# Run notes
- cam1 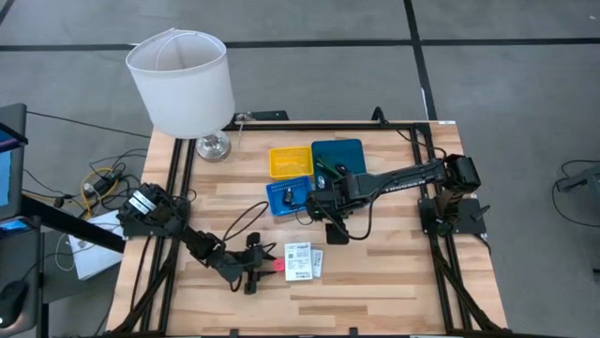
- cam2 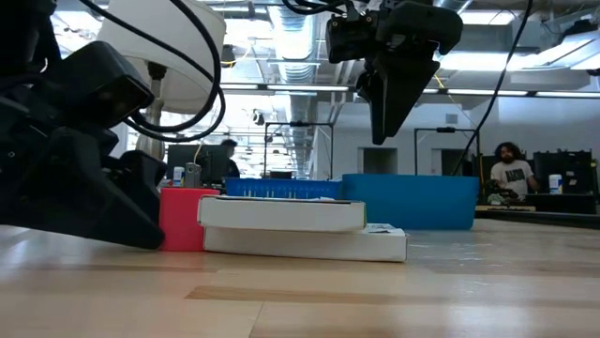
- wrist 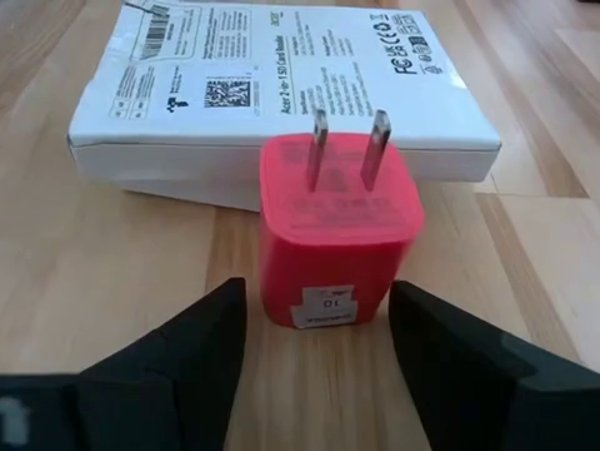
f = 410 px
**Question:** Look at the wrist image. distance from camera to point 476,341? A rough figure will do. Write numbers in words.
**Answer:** Three inches

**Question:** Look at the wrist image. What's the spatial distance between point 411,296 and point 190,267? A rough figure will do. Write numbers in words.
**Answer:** Two inches

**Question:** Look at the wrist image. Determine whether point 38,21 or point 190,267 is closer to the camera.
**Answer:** Point 190,267

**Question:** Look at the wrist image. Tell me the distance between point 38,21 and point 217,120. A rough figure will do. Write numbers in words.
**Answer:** Five inches

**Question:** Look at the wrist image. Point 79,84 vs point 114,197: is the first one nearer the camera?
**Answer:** No

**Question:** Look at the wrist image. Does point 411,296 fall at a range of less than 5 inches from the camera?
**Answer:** Yes

